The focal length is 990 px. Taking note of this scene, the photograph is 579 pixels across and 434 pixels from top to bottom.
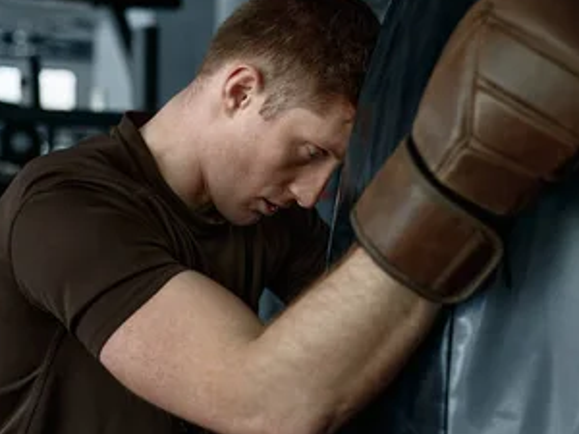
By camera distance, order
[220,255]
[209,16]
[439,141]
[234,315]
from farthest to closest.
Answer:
[209,16], [220,255], [234,315], [439,141]

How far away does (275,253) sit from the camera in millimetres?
1172

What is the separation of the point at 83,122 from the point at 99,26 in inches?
229

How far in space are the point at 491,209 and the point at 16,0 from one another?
8.01 metres

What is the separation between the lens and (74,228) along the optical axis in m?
0.81

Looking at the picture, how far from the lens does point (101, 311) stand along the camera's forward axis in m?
0.76

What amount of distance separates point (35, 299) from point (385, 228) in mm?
376

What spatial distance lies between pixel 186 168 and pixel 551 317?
51 cm

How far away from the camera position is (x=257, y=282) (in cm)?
114

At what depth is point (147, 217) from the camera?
35.2 inches

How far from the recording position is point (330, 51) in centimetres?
90

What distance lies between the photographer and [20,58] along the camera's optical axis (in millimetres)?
10855

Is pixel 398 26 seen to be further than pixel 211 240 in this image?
No

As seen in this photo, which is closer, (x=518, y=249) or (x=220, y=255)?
(x=518, y=249)

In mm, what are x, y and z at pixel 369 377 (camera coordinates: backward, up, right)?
(-650, -106, 53)

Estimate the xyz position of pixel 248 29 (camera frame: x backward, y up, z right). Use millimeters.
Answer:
(-943, 175, -38)

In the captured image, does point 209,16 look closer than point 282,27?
No

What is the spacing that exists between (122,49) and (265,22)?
225 centimetres

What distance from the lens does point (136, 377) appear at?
0.75 metres

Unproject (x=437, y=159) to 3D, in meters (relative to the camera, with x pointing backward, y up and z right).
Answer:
(-0.61, 0.04, 0.09)

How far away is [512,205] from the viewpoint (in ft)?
1.98

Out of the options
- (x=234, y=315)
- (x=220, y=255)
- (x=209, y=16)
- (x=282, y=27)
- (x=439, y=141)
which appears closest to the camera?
(x=439, y=141)

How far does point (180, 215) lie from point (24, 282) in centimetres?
22
